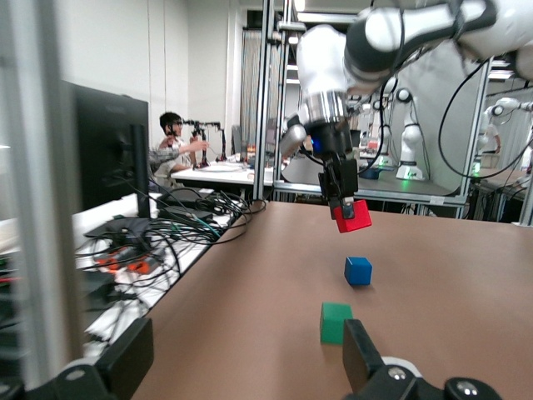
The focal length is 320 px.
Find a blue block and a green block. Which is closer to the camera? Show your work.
Blue block: at (358, 268), depth ~ 74.0 cm
Green block: at (334, 314), depth ~ 53.6 cm
Comparison: 53.6 < 74.0
Closer to the camera: green block
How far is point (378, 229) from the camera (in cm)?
121.1
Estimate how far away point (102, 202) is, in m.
0.91
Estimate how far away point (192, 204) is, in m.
1.23
